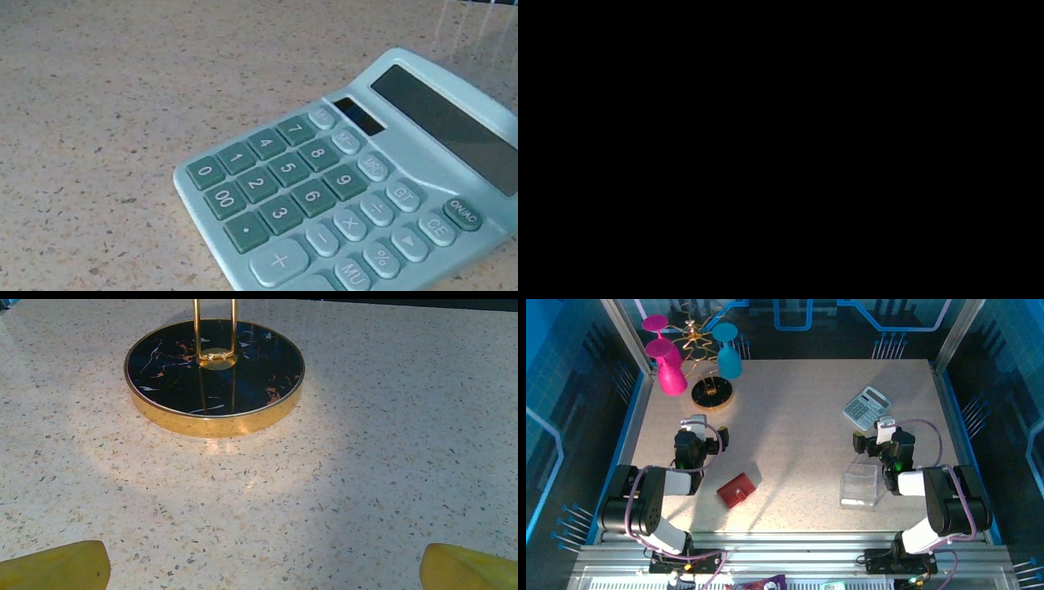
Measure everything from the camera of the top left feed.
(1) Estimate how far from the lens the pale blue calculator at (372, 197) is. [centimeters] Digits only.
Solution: 20.9
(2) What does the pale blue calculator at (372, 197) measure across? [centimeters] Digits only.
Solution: 14.8
